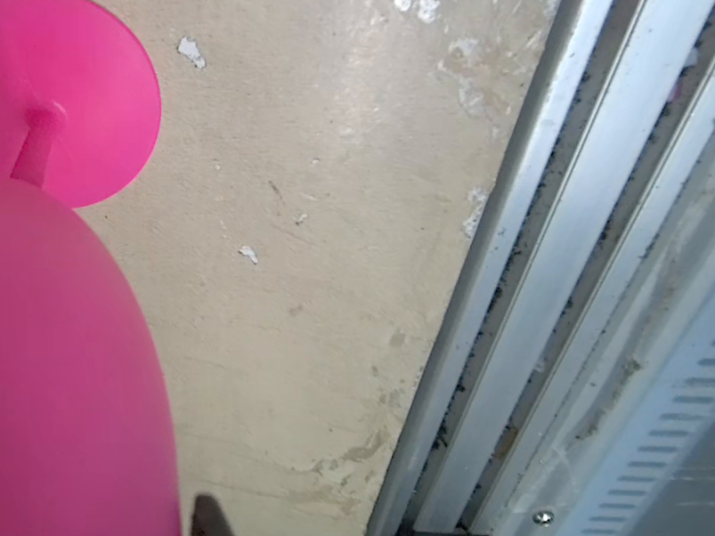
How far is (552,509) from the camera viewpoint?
37.9cm

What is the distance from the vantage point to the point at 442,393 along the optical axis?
309 mm

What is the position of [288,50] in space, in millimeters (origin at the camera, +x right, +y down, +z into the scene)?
(-21, -64, 188)

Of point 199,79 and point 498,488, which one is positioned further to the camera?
point 498,488

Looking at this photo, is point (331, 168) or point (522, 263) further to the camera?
point (522, 263)

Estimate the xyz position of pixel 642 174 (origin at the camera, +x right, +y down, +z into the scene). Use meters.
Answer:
(0.093, -0.033, 0.258)

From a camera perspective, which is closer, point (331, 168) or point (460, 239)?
point (331, 168)

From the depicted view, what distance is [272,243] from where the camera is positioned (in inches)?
9.19

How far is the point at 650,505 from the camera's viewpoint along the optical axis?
387mm

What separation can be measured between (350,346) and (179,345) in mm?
73

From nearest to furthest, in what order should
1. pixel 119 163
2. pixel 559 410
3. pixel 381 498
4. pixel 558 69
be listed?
pixel 119 163 < pixel 558 69 < pixel 559 410 < pixel 381 498

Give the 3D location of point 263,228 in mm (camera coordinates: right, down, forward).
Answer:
(-35, -14, 228)

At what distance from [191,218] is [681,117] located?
0.17 metres

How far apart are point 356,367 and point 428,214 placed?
0.08 meters

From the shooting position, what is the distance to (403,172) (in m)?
0.23

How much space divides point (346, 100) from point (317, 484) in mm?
205

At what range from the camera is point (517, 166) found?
0.24 m

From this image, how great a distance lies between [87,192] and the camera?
0.20m

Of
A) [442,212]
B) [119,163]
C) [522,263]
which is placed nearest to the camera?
[119,163]

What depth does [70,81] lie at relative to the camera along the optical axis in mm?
170

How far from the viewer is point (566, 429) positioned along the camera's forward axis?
33.9cm

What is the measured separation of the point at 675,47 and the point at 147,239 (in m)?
0.18

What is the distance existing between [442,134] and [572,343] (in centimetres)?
12.0
